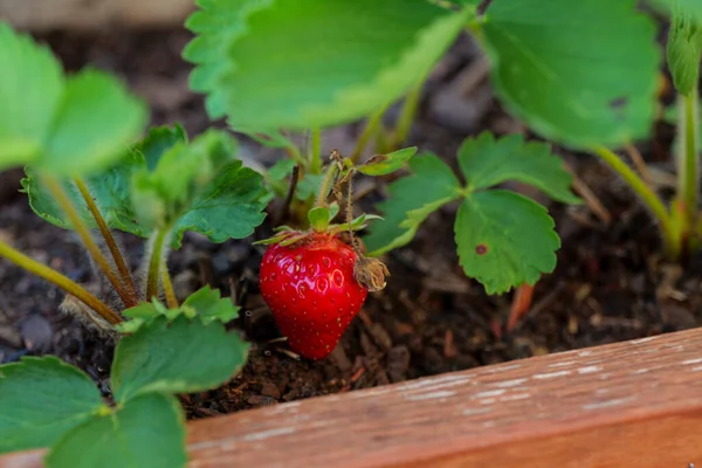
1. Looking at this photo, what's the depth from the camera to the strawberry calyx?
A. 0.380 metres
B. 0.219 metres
A
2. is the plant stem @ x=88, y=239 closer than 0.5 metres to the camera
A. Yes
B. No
A
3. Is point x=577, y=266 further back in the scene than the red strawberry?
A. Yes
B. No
A
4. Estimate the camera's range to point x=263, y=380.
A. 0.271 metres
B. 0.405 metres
B
